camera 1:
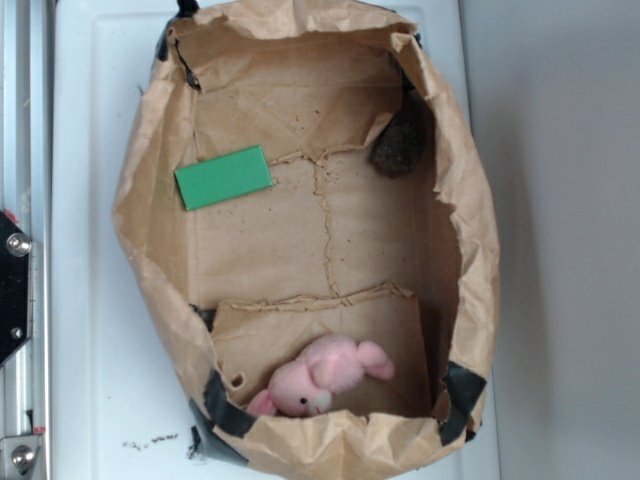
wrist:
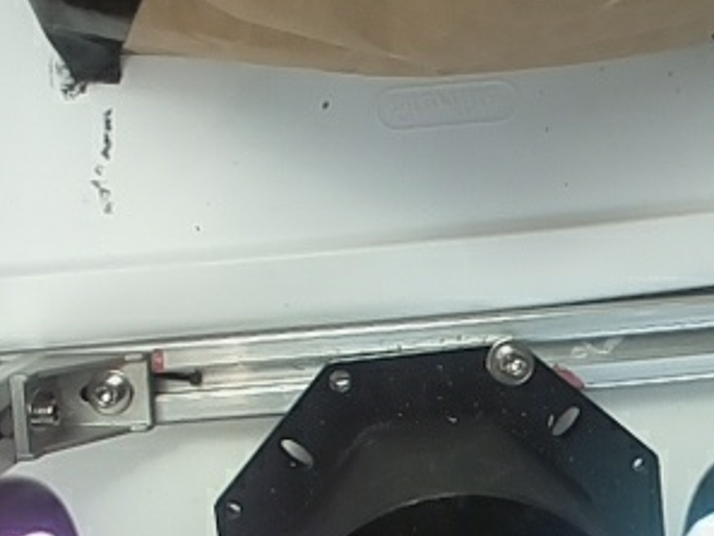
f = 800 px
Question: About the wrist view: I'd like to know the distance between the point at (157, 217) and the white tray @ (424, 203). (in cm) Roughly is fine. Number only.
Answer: 9

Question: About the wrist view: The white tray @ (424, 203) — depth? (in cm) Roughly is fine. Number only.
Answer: 27

